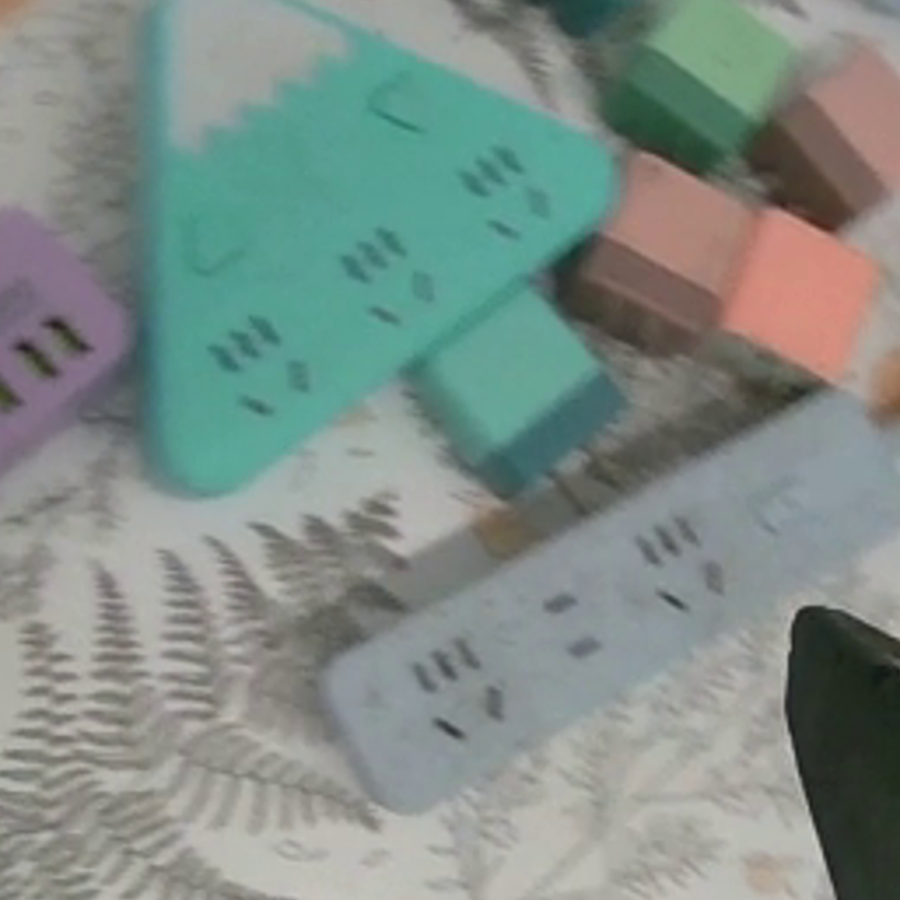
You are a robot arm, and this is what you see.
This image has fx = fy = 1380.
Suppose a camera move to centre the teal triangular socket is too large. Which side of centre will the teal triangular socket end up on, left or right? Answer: Right.
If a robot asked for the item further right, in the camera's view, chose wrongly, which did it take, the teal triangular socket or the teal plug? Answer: The teal triangular socket.
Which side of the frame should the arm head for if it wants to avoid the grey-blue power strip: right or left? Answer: Left.
